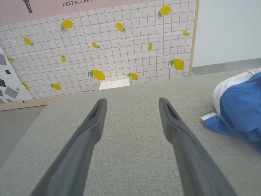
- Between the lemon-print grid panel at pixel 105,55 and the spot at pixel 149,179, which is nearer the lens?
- The spot at pixel 149,179.
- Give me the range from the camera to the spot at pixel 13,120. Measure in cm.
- 95.1 cm.
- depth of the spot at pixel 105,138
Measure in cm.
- 28.5 cm.
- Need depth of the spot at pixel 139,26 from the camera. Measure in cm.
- 76.9 cm.
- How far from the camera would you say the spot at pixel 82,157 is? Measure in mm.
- 64 mm.
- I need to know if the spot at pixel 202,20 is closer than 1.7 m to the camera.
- Yes.
